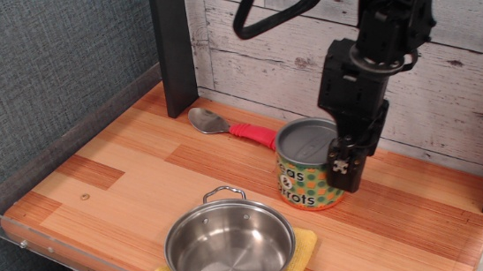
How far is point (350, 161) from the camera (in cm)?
40.9
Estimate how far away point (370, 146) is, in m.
0.478
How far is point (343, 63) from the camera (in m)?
0.387
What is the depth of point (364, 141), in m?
0.477
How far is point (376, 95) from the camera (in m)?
0.394
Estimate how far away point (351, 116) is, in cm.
40.9
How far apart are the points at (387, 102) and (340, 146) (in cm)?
7.9
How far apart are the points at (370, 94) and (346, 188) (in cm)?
8.2
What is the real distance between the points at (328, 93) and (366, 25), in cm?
6.0
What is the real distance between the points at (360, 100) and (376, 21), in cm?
6.0
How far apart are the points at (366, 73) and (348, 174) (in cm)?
8.3
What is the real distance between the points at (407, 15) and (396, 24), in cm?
1.4
